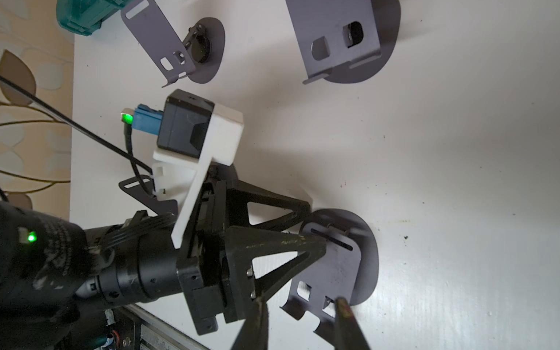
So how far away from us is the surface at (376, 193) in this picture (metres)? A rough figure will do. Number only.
0.21
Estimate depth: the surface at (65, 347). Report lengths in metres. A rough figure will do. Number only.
0.42
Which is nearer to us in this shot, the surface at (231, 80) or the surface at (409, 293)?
surface at (409, 293)
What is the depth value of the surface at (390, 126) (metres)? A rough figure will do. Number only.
0.20
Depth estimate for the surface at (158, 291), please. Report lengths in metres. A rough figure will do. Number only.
0.20
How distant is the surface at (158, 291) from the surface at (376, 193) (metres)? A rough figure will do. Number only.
0.19
